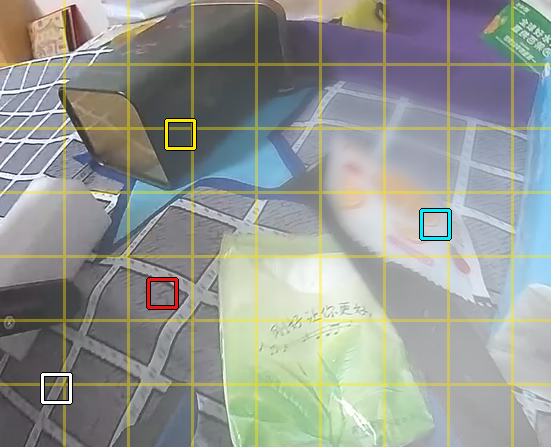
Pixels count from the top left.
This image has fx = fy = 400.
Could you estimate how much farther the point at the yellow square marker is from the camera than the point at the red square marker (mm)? 41
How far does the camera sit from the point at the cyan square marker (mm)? 140
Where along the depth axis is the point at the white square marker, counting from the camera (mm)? 134
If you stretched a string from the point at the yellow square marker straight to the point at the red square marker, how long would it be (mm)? 84
